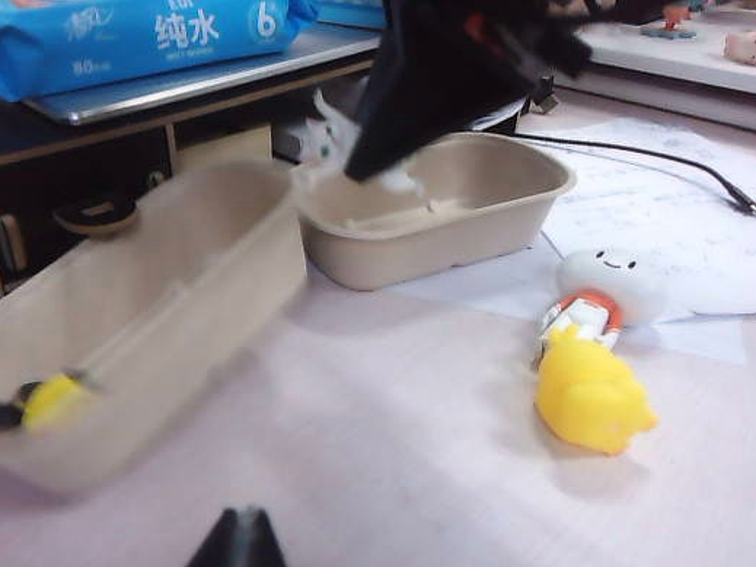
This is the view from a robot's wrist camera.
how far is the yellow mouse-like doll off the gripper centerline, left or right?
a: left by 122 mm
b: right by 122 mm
b
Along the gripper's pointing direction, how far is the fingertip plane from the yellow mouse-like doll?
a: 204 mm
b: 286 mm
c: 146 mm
c
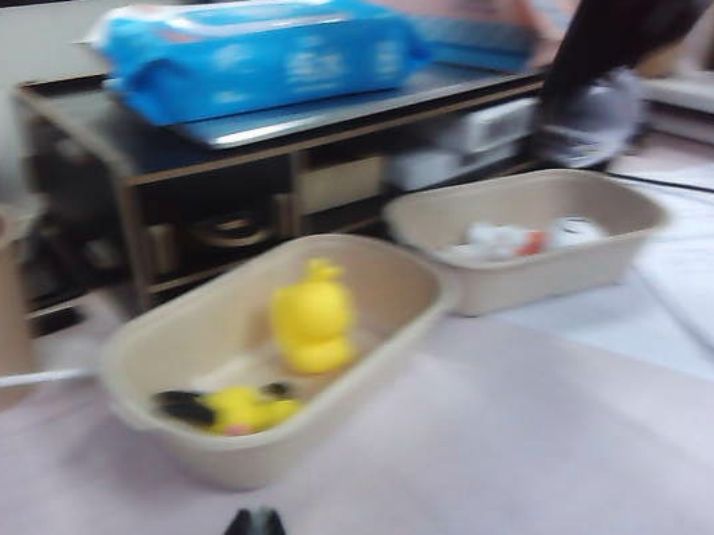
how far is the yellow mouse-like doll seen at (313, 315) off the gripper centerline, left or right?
Right by 4 mm.
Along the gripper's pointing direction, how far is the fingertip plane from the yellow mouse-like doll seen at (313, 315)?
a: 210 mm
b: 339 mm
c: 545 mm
a
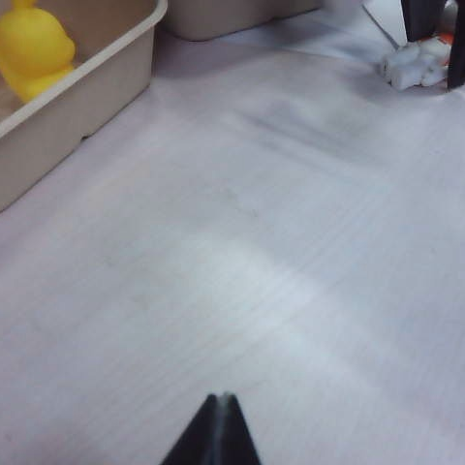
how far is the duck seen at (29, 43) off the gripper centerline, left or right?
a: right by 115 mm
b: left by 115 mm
b
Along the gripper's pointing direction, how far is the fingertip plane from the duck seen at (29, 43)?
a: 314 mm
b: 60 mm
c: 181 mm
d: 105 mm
c
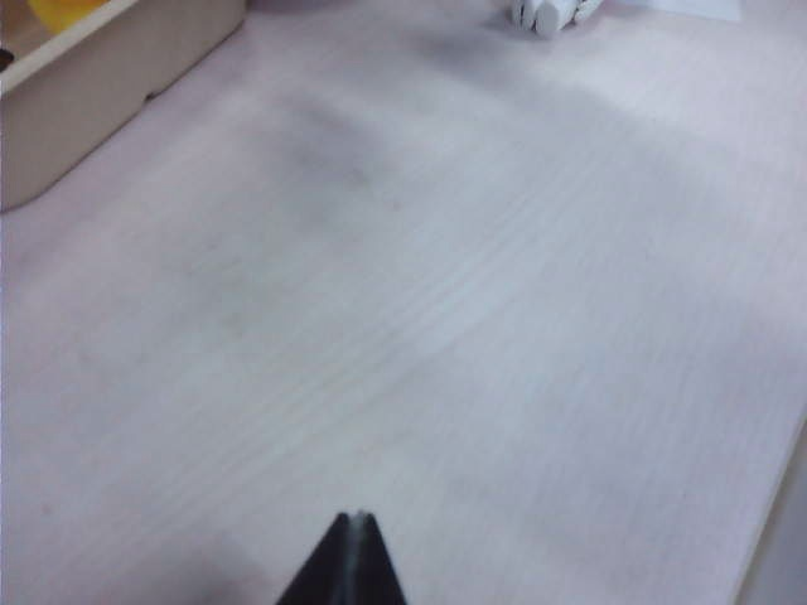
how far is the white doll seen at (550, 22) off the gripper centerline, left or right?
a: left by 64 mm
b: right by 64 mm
b
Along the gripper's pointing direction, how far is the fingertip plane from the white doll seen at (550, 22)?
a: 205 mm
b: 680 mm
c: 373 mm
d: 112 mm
a
